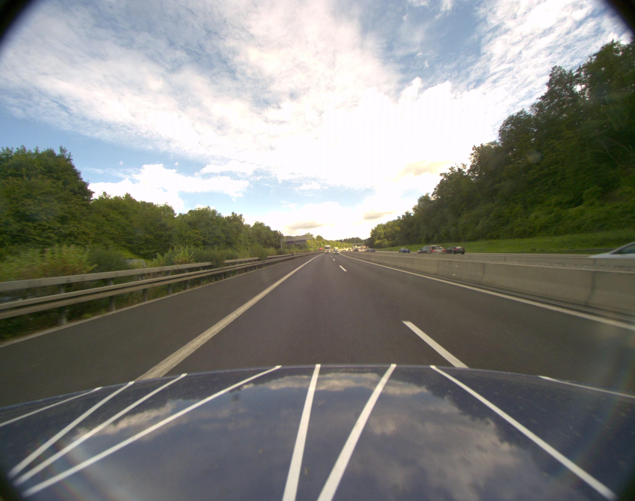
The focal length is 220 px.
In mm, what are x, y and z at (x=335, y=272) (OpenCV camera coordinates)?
(1210, 1431, 16119)

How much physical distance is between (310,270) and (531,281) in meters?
13.9

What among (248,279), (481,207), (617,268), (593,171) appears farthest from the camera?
(481,207)

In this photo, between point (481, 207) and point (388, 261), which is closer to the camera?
point (388, 261)

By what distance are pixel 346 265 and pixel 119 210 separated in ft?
132

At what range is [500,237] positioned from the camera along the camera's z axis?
55.8m

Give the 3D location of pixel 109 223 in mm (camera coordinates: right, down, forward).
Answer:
(-32243, -4449, 34303)

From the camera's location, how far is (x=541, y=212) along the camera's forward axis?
45453 mm

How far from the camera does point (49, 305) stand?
17.0 ft

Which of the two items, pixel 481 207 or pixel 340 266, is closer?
pixel 340 266

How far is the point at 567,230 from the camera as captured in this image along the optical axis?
40.5m

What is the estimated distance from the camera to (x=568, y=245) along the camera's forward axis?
31344 millimetres

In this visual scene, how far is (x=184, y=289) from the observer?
11.5 metres

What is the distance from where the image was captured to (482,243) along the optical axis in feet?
168

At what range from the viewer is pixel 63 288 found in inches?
224

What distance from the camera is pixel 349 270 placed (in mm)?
17397

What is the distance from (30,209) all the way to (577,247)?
63.6m

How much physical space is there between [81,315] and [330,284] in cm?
875

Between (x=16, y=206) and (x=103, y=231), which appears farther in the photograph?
(x=103, y=231)

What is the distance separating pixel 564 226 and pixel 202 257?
5896 centimetres

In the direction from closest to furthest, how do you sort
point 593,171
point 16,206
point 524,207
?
point 16,206
point 593,171
point 524,207

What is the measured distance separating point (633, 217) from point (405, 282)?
47.2 m

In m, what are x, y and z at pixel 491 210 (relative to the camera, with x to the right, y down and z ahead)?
(46.35, -11.41, 59.84)
